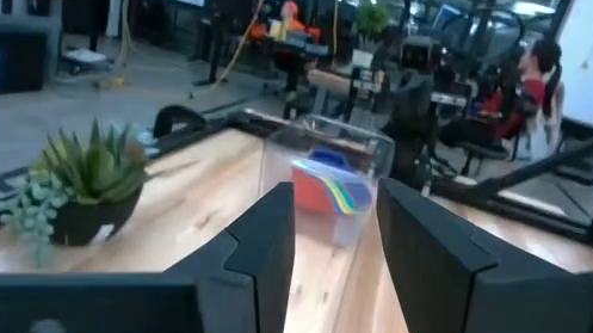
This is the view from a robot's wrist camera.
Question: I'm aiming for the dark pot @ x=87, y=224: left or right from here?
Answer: left

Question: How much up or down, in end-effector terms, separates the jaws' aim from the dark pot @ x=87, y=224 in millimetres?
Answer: 145 down

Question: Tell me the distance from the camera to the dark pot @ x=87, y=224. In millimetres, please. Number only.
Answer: 348

